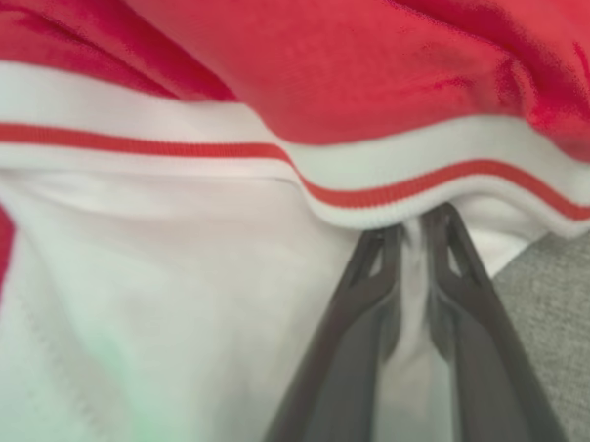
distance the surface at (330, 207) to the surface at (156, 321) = 3.7 cm
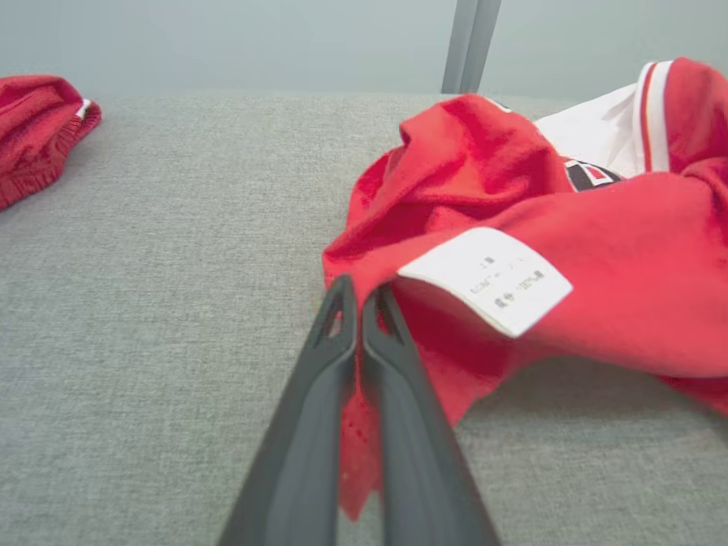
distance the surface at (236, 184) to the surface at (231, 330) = 10.5 cm
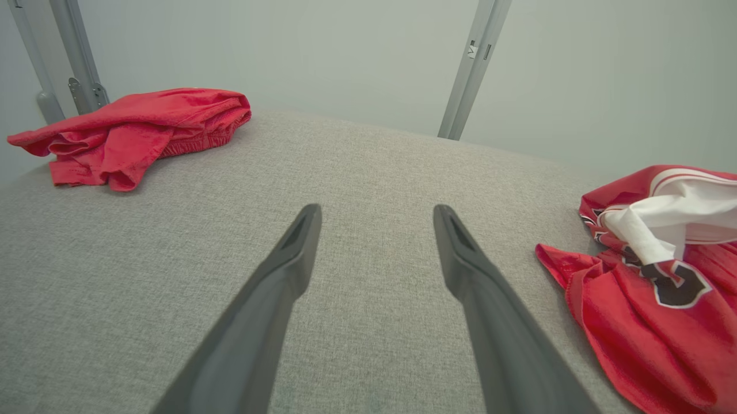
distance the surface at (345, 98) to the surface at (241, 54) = 28.0 cm
